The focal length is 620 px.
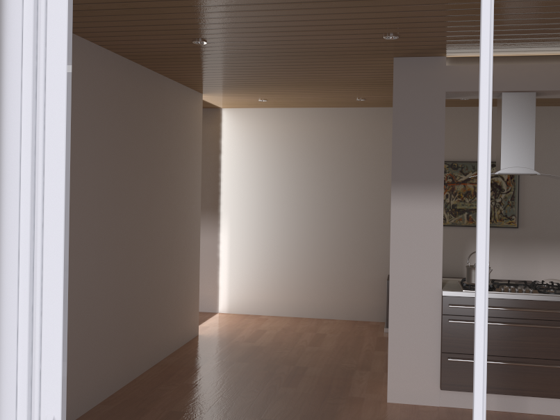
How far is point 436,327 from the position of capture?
4758 mm

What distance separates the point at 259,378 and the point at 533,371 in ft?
7.36

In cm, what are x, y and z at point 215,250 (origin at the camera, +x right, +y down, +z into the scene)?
(-85, 53, 818)

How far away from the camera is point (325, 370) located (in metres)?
5.69

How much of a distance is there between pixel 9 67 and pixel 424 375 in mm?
4032

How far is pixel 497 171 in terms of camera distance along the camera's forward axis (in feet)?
15.4

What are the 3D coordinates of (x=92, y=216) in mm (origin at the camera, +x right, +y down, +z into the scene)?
(-1378, 45, 4574)

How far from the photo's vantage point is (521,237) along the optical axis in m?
7.39

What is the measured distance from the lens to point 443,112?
15.4 ft

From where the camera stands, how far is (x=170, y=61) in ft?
16.8

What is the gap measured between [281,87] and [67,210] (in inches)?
194

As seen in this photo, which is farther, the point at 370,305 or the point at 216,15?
the point at 370,305

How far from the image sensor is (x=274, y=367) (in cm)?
576

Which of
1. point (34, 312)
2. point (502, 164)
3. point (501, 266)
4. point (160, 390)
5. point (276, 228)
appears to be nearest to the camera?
point (34, 312)

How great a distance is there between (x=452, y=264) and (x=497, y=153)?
2969 mm

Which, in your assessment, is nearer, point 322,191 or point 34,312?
point 34,312

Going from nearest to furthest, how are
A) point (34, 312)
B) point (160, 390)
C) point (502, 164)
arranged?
point (34, 312), point (502, 164), point (160, 390)

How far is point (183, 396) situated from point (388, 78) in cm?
330

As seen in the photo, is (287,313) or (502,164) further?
(287,313)

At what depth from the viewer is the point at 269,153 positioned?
799 centimetres

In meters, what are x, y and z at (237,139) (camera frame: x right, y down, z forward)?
(-0.55, -0.92, 8.07)

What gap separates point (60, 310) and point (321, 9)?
2.50m

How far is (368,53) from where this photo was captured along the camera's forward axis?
4.62 meters
